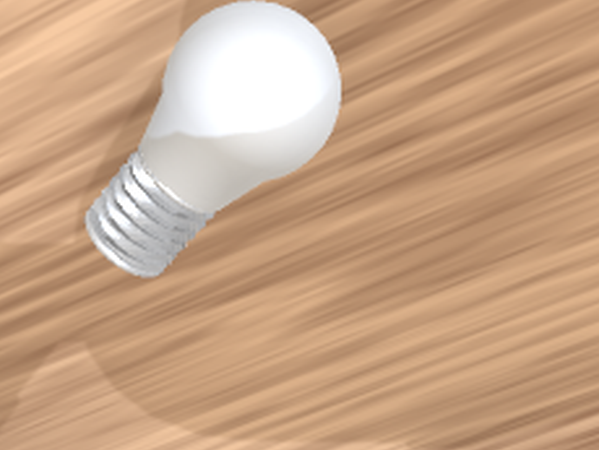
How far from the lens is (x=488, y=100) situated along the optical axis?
126 millimetres

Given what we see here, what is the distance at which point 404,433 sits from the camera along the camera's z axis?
6.12 inches

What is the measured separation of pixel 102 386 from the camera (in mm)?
146

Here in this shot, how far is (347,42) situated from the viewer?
12.1 cm
